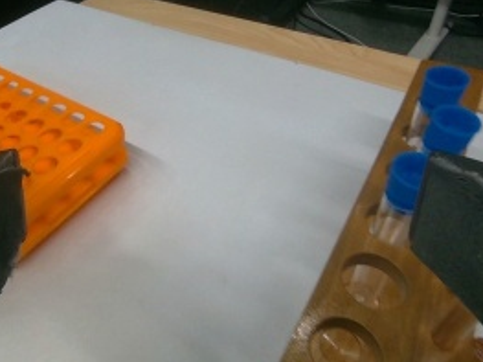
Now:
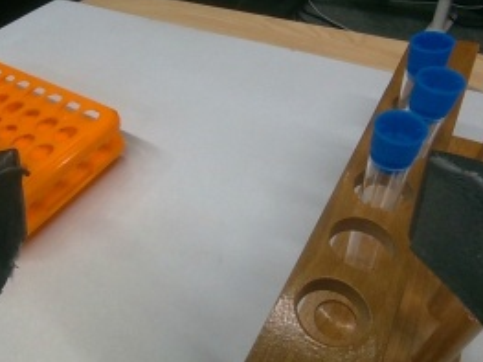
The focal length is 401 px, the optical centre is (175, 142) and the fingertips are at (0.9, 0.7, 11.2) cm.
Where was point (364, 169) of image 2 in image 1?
[378, 204]
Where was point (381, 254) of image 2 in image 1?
[394, 293]
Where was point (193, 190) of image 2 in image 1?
[198, 206]
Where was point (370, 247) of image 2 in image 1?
[383, 284]
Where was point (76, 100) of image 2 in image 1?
[80, 110]
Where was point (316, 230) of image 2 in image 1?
[329, 265]
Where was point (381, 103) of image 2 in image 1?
[391, 130]
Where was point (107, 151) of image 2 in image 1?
[111, 164]
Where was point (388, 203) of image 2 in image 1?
[400, 238]
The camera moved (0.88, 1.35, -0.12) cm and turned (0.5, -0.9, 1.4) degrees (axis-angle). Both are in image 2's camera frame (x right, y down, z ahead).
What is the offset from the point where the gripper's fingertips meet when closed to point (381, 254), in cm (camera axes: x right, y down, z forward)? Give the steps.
Same point in image 1: (394, 293)
Lens distortion: small
Without the rotation = (394, 293) rotated by (-0.5, 0.9, -1.4) degrees = (407, 293)
Parallax in y = 293 - 254 = 39 px
Pixels from centre = 293 - 142 = 151 px
Depth = (focal length × move down - pixels from centre × move ahead) / parallax = (401 × 1.35 - 151 × (-0.12)) / 39 = (541.35 - (-18.12)) / 39 = 559.47 / 39 = 14.3 cm
Right of the camera = (x - centre x) × depth / focal length = (381 - 175) × 14.3 / 401 = 7.3 cm
Down from the camera = (y - centre y) × depth / focal length = (254 - 142) × 14.3 / 401 = 4.0 cm
From the fingertips = (right, down, depth) - fingertips = (7.3, 4.0, 14.3) - (0.9, 0.7, 11.2) = (6.4, 3.3, 3.1) cm
Between the fingers? no
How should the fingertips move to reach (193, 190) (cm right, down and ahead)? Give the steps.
Same point in image 1: (198, 206)
Lens distortion: small
Without the rotation = (198, 206) rotated by (-0.5, 0.9, -1.4) degrees = (206, 209)
Parallax in y = 209 - 190 = 19 px
Pixels from centre = 209 - 142 = 67 px
Depth = (focal length × move down - pixels from centre × move ahead) / parallax = (401 × 1.35 - 67 × (-0.12)) / 19 = (541.35 - (-8.04)) / 19 = 549.39 / 19 = 28.9 cm
Right of the camera = (x - centre x) × depth / focal length = (193 - 175) × 28.9 / 401 = 1.3 cm
Down from the camera = (y - centre y) × depth / focal length = (190 - 142) × 28.9 / 401 = 3.5 cm
From the fingertips = (right, down, depth) - fingertips = (1.3, 3.5, 28.9) - (0.9, 0.7, 11.2) = (0.4, 2.8, 17.7) cm
Between the fingers? no
